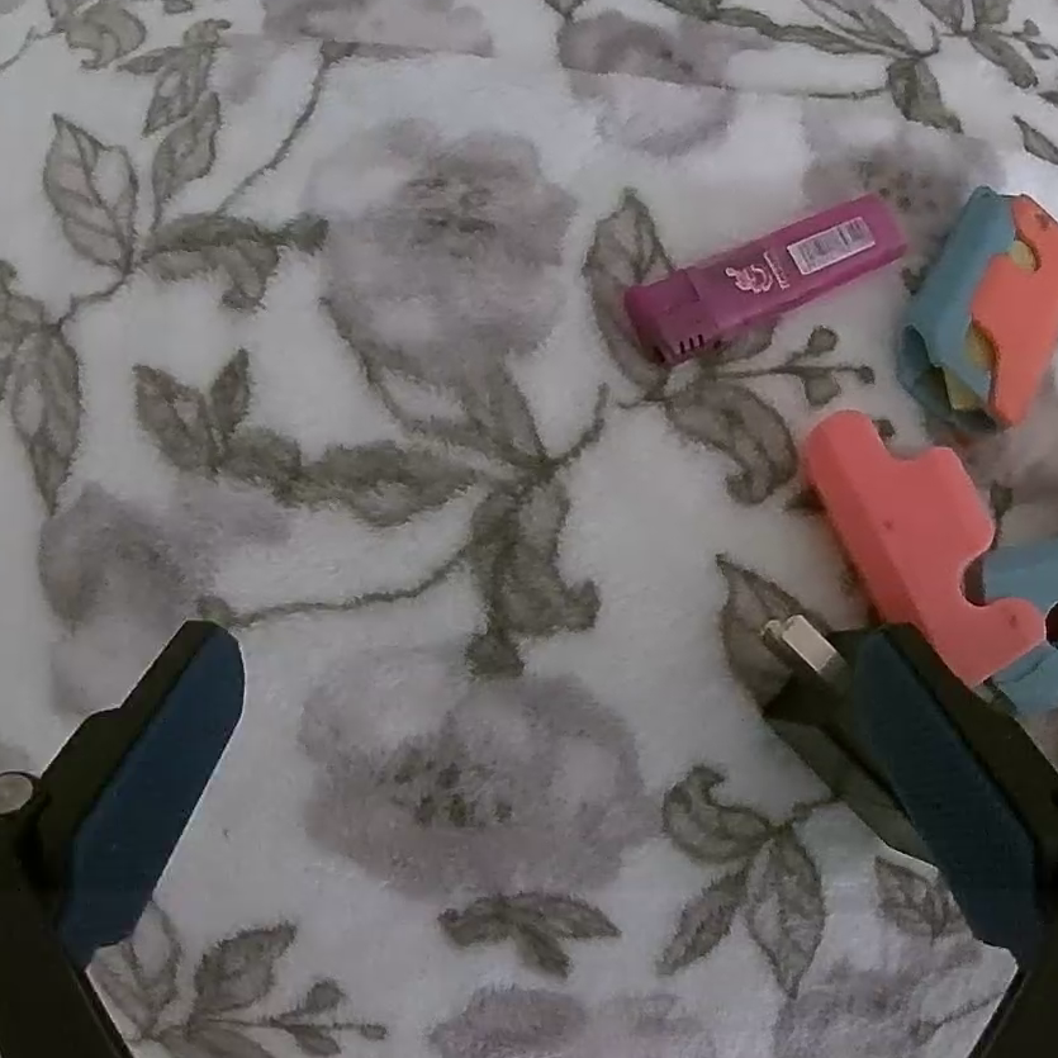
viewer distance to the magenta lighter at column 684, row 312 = 17.5 cm.
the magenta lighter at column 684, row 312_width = 1.9 cm.
